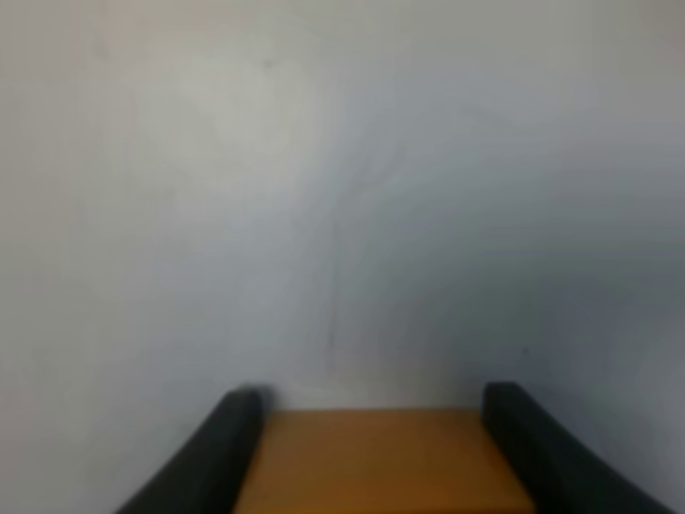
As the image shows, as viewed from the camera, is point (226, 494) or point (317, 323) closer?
point (226, 494)

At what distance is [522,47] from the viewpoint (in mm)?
118

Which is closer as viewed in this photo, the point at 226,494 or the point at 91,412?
the point at 226,494

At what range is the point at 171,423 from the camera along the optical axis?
0.419 feet

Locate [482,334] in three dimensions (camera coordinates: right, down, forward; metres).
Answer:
(0.027, 0.015, 0.129)

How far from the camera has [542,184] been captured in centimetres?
12.2

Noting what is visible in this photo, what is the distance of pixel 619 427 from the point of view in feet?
0.332

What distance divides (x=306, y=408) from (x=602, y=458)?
54 millimetres

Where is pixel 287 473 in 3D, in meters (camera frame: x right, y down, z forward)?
(-0.010, 0.036, 0.110)

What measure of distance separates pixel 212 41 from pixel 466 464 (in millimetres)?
86

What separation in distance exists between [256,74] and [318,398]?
0.206ft

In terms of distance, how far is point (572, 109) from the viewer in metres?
0.120

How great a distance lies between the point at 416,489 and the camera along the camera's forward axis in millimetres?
105

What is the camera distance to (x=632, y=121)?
12.1 cm

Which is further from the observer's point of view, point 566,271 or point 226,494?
point 566,271

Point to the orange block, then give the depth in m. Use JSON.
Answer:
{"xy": [381, 460], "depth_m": 0.113}

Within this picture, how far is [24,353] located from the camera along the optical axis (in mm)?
122

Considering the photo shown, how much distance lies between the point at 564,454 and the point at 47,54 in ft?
0.360
